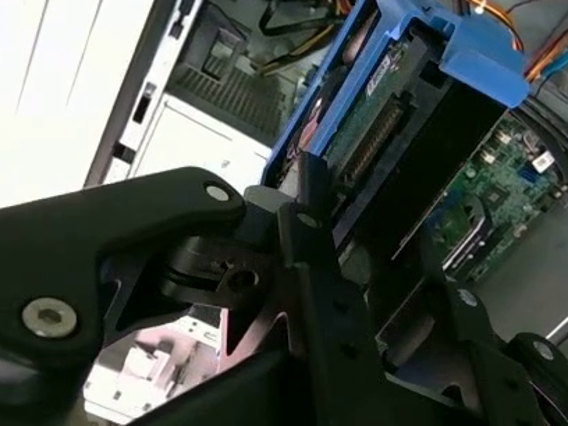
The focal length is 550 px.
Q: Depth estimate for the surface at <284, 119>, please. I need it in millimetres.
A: 396 mm.
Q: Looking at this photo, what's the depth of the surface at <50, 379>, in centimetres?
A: 6.5 cm.
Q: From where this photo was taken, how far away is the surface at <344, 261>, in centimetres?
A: 13.7 cm.
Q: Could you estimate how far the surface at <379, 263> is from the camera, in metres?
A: 0.137 m.
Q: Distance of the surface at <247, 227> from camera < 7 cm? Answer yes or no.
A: No.
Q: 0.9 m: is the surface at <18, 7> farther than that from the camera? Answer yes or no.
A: No.
